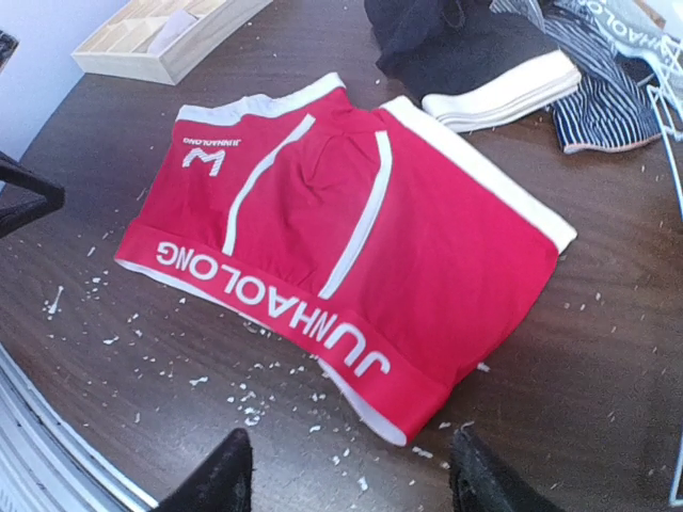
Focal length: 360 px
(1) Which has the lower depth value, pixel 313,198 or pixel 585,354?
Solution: pixel 585,354
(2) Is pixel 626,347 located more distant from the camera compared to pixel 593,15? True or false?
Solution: false
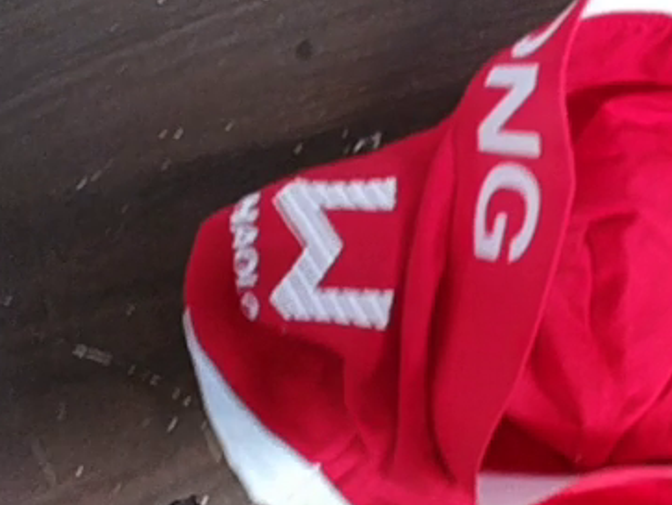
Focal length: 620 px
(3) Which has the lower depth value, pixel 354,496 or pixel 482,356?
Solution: pixel 482,356
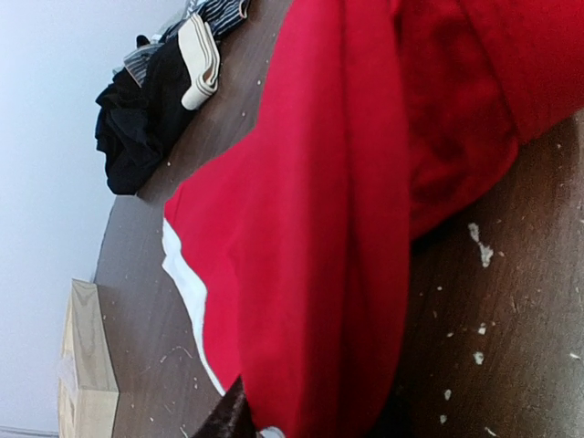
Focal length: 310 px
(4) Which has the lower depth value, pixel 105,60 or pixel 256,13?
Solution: pixel 256,13
